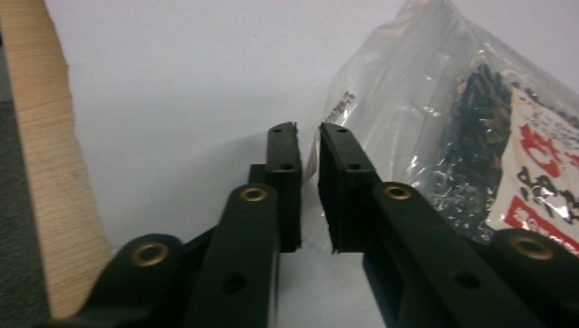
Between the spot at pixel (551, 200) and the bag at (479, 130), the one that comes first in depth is the spot at pixel (551, 200).
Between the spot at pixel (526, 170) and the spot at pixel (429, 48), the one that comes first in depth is the spot at pixel (526, 170).
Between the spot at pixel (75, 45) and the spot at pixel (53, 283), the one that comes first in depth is the spot at pixel (53, 283).
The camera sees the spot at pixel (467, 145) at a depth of 12.5 centimetres.
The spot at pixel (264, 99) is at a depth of 11.9 centimetres.
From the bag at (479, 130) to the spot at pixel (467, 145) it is 1.3 centimetres.
